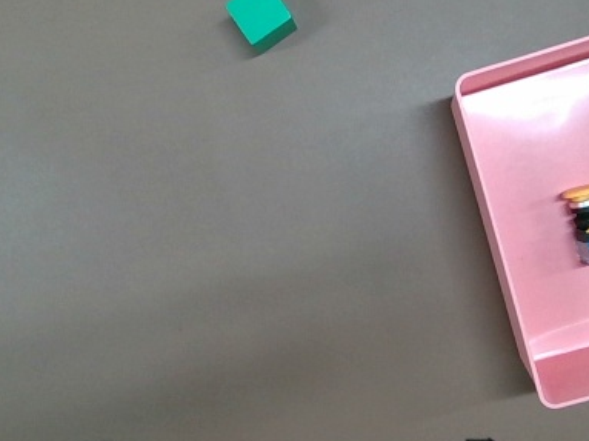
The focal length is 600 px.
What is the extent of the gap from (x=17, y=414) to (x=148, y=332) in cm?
19.0

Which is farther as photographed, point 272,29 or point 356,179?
point 356,179

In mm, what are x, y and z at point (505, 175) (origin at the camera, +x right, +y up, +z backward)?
(223, 47, -619)

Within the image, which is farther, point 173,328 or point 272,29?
point 173,328

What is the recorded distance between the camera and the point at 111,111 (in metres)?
0.66

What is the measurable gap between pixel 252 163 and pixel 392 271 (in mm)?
191

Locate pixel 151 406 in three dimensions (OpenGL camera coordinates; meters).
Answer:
(-0.164, -0.214, -0.689)

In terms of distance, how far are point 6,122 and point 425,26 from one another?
0.47 metres

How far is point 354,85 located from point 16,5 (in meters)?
0.38

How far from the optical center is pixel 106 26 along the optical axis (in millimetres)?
653

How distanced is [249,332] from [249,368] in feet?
0.14

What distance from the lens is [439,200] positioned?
2.066 ft

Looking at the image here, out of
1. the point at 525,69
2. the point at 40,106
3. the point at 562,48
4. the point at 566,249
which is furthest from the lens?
the point at 40,106

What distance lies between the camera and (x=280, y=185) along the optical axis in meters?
0.65

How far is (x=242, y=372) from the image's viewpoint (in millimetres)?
673

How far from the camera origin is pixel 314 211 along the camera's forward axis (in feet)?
2.12

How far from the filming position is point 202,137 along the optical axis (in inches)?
25.70

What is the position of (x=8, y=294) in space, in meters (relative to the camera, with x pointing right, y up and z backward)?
(-0.326, -0.085, -0.695)

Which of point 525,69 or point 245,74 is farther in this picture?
point 245,74

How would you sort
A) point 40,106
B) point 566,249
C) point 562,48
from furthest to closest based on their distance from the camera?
point 40,106 > point 566,249 > point 562,48

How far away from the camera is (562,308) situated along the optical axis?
0.62 meters

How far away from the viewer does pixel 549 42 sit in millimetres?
602

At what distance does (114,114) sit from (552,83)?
18.42 inches
